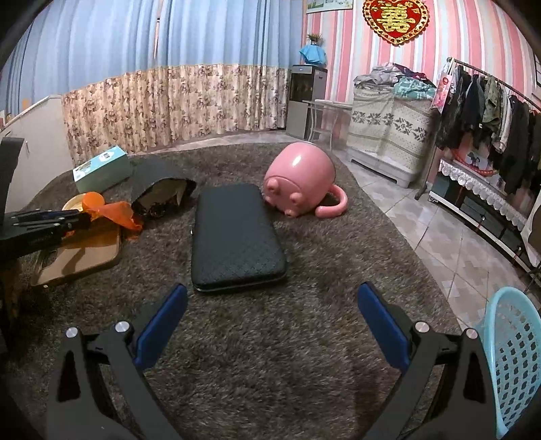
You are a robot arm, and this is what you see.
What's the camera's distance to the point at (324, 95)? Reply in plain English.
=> Roughly 2.29 m.
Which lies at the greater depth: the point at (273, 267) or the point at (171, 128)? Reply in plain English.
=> The point at (171, 128) sits farther back.
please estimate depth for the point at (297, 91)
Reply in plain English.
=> It's 2.32 m away.
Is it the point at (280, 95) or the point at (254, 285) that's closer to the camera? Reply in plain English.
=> The point at (254, 285) is closer.
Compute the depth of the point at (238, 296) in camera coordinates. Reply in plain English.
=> 0.16 m, roughly.
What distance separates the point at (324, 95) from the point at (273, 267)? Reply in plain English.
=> My estimate is 2.80 m.
